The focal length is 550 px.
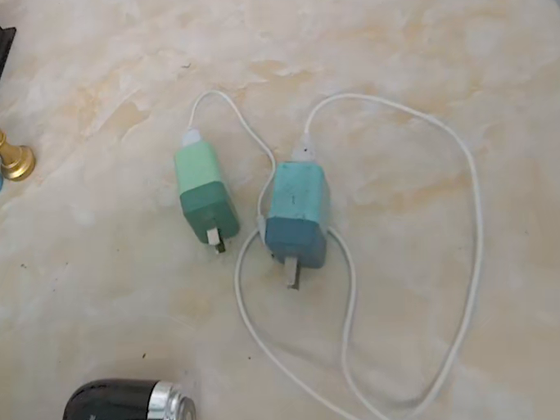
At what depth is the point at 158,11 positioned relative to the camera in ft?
1.50

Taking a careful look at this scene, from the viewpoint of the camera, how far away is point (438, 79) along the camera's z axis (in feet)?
1.23

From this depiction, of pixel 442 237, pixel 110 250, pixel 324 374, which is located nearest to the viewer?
pixel 324 374

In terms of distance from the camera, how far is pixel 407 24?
399 mm

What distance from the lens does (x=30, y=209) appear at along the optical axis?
39.0 cm

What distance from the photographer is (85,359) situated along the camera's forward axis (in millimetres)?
330

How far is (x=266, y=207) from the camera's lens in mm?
357

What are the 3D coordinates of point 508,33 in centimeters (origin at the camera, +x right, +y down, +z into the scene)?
(13.5, -10.4, 38.2)

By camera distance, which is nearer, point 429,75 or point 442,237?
point 442,237

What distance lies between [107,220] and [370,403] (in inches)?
7.83

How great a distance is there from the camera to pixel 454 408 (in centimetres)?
29.2

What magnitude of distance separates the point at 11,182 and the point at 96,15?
168 millimetres

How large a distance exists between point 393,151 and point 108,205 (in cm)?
19.2

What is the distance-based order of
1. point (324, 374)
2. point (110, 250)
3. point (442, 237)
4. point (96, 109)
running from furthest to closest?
point (96, 109), point (110, 250), point (442, 237), point (324, 374)

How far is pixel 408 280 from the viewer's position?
12.69 inches

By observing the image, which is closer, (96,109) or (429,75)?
(429,75)

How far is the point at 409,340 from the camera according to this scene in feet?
1.01

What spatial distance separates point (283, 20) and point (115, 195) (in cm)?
17.8

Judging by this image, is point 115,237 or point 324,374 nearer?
point 324,374

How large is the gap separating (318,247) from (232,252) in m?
0.06

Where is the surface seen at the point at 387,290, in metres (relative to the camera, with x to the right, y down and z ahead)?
(0.053, 0.039, 0.322)

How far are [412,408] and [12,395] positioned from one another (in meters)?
0.23

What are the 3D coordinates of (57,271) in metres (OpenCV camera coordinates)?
(-0.156, 0.040, 0.362)
